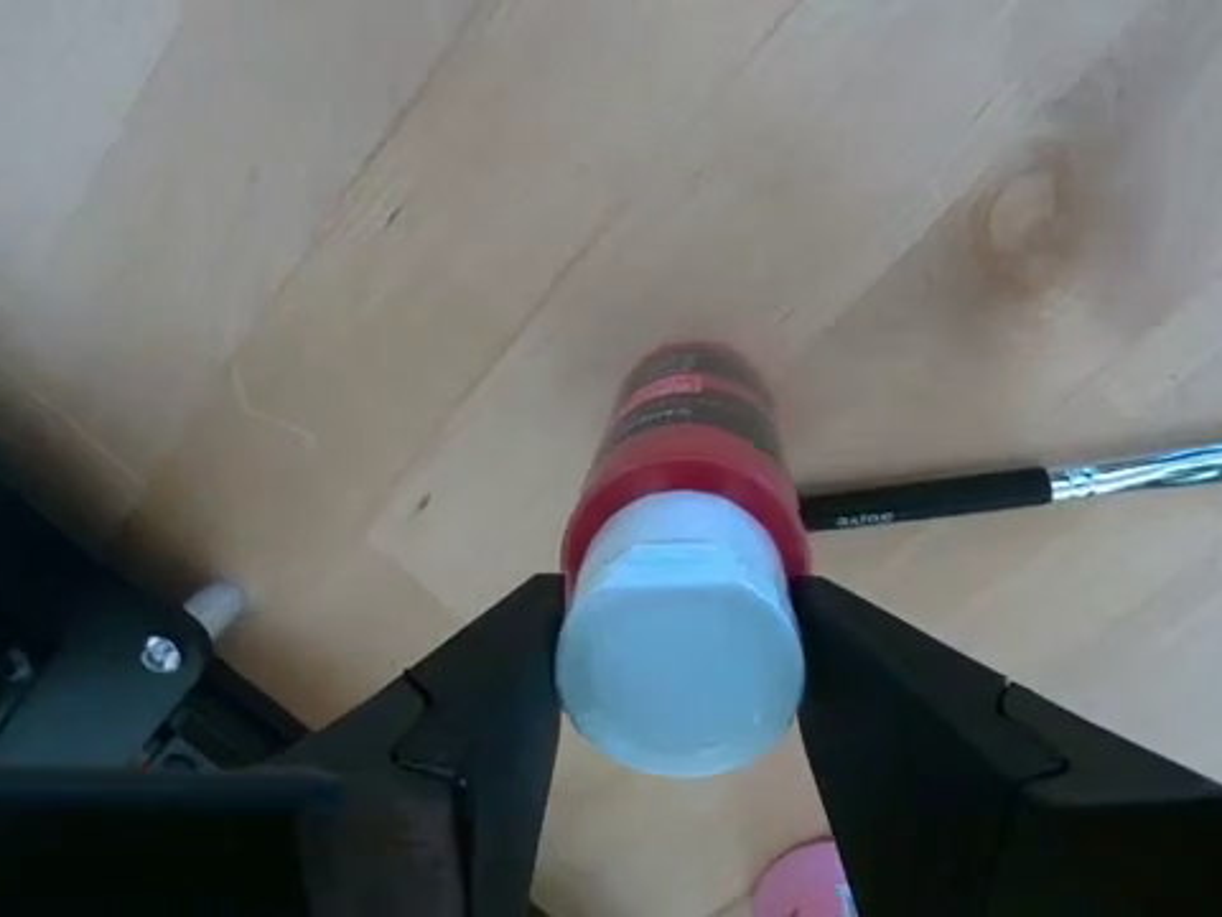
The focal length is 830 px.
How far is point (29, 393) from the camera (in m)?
0.201
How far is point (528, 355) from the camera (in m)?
0.181
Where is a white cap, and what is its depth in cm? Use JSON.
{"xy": [678, 645], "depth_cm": 8.7}
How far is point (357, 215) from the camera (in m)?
0.176
